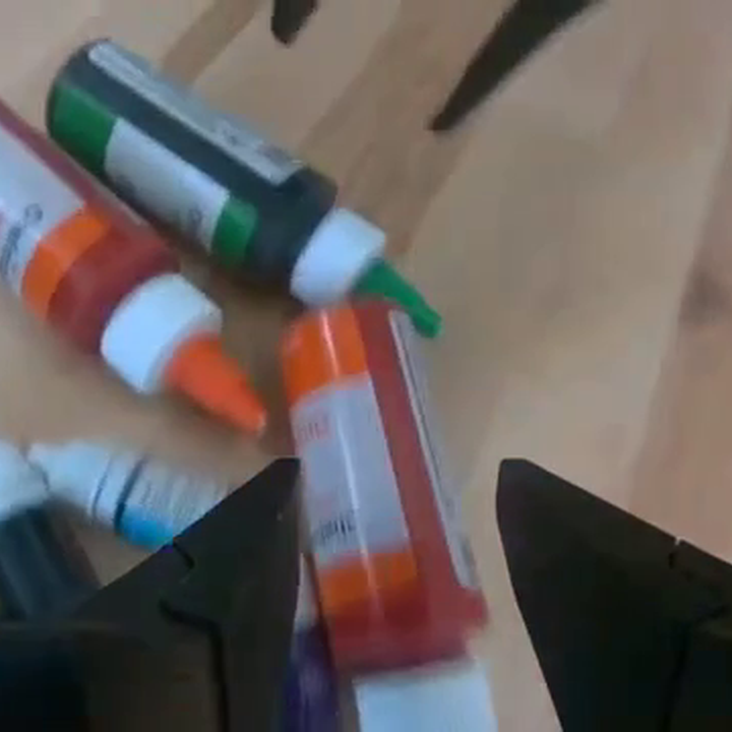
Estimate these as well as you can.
**Find: distance between gripper tips and the small bottle at (405, 613). Measure in metres.**
~0.03 m

